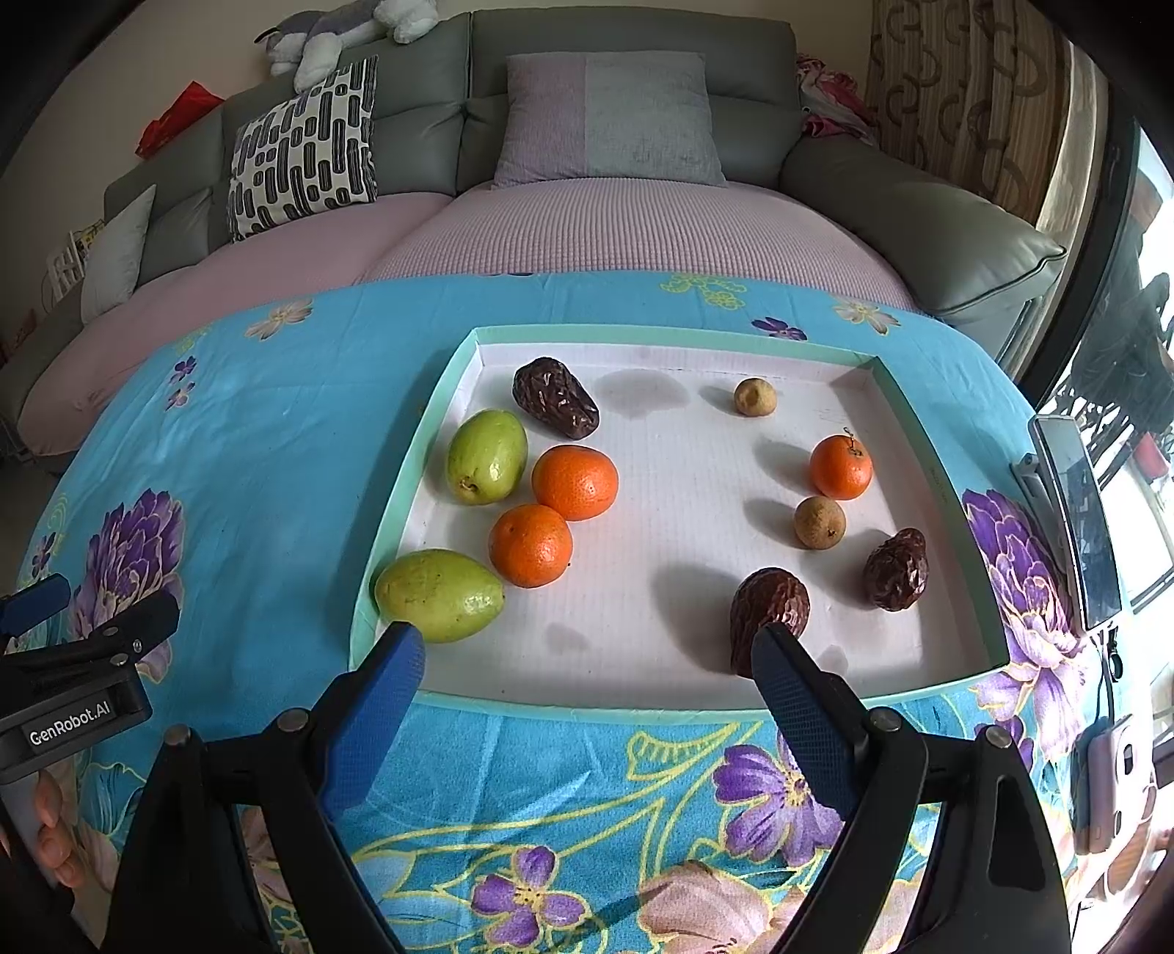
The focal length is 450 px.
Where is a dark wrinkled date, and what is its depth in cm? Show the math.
Pixel: (556, 397)
Opposite edges: (524, 365), (586, 437)
Span in pixels = √((586 - 524)² + (437 - 365)²) = 95 px
Real span ≈ 5.4 cm
Depth = focal length · real span / span in pixels = 450 · 5.4 / 95 = 25.6 cm
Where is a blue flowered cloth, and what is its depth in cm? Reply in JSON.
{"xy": [243, 441], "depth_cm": 26.9}
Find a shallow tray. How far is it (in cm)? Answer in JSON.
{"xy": [412, 470], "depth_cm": 21.3}
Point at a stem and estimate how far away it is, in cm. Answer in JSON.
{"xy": [852, 449], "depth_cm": 20.6}
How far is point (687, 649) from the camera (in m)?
0.180
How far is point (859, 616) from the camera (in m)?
0.183
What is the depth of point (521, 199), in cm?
56.2
